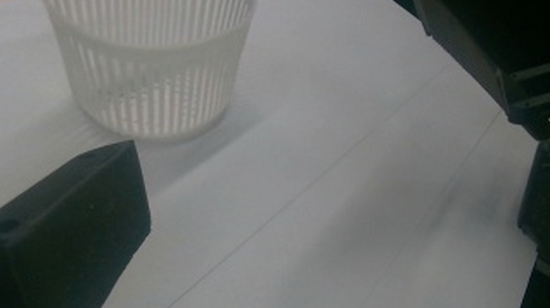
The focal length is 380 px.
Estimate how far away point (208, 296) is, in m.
0.239
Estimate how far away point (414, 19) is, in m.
0.555
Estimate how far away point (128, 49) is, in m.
0.212
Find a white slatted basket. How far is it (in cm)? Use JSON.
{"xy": [149, 35], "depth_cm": 31.3}
